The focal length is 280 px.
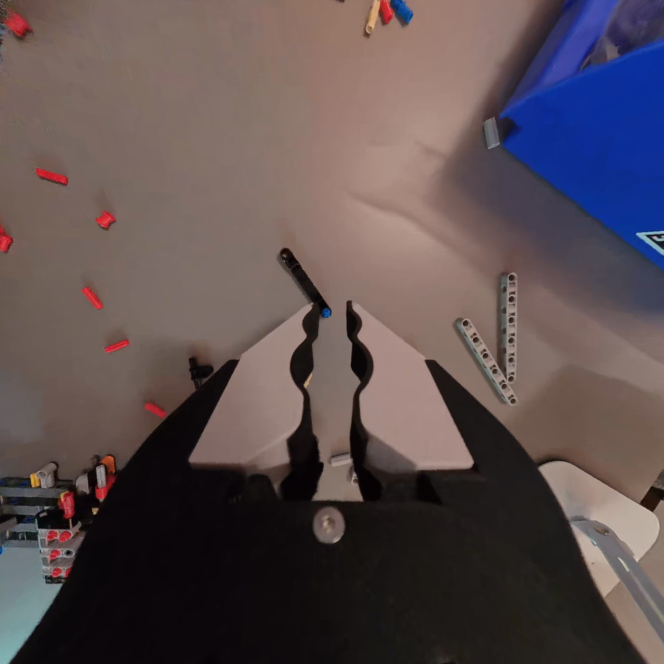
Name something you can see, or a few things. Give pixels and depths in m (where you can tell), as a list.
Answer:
- partly built model (54,521): 0.185 m
- black beam (302,276): 0.193 m
- blue pin (325,312)

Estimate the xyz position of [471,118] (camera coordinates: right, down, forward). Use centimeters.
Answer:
(9.4, -14.4, 18.7)

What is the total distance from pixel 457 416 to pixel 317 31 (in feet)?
0.756

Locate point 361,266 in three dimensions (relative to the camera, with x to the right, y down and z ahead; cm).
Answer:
(2.2, -4.7, 20.2)

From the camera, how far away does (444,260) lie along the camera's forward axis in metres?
0.206

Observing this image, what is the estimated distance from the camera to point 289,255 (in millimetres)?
190

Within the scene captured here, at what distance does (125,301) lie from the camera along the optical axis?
0.631ft

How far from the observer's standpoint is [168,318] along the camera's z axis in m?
0.197

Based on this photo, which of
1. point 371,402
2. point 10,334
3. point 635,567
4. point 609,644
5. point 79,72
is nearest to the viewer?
point 609,644

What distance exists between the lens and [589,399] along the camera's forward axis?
24.2 cm

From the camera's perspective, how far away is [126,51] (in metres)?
0.163

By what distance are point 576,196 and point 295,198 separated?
7.76 inches

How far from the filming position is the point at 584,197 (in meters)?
0.192

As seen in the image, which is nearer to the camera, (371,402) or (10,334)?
(371,402)

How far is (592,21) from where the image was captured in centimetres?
13.5

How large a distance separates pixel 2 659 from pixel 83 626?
1.327 ft

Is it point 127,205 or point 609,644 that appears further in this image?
point 127,205

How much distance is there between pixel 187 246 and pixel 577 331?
0.306 metres
